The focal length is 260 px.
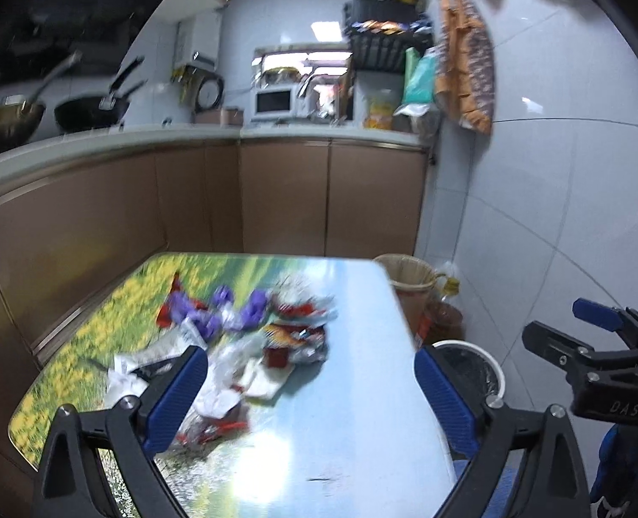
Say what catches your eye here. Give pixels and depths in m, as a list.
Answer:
- low table (349, 411): 0.254 m

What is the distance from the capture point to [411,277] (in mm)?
1081

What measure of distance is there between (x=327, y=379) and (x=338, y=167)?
102.9 centimetres

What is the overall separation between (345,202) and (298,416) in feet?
3.519

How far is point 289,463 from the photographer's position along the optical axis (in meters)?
0.193

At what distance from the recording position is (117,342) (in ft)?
1.013

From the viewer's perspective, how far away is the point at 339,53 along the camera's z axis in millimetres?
1456

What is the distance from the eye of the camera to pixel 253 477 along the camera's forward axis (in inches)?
6.81

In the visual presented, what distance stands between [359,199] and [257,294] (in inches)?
35.97

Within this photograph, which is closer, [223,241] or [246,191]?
[223,241]

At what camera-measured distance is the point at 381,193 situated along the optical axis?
3.833 feet

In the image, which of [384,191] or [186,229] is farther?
[384,191]

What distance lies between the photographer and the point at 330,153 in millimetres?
1128

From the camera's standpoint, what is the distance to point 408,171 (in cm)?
110.1

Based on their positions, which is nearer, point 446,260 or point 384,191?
point 446,260

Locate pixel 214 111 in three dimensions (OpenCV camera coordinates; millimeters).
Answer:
(-629, -916, 1328)

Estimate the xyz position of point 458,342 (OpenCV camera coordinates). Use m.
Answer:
(0.388, 0.224, 0.619)

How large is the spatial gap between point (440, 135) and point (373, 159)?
1.101ft
